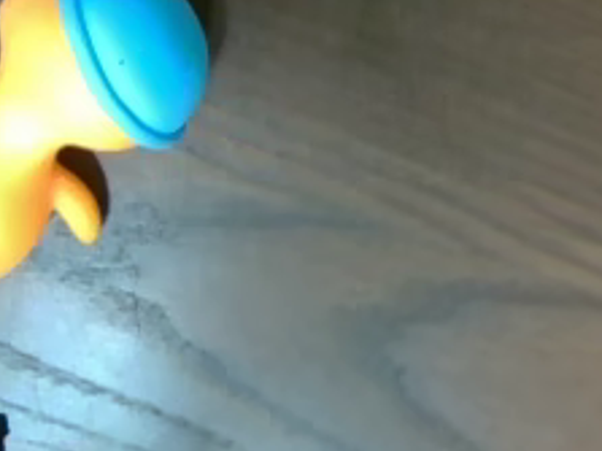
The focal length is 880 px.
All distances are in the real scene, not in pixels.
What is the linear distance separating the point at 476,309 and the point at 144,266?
0.352ft

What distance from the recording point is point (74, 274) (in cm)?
27.5

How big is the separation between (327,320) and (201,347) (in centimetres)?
4.1

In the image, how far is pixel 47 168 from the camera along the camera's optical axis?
9.47 inches

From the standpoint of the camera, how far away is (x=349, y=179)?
0.276 m

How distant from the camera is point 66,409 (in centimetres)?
28.4

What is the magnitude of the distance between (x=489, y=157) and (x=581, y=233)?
0.041 m

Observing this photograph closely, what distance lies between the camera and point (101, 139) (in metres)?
0.229

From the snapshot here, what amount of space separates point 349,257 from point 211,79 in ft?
0.232

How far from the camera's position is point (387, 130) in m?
0.273

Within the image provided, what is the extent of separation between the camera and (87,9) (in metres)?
0.212

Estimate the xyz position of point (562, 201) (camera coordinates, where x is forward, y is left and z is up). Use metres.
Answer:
(0.283, -0.086, 0.008)

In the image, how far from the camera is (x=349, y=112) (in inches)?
10.67

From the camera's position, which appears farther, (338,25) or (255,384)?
(255,384)

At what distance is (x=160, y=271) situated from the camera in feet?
0.909

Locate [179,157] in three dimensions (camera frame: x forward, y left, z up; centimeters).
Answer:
(27.0, 3.7, 2.1)

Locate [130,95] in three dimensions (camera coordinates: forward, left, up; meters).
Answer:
(0.218, 0.042, 0.032)

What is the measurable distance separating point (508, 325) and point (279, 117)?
0.102 m

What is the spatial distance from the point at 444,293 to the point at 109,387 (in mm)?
110

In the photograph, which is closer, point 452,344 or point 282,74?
point 282,74
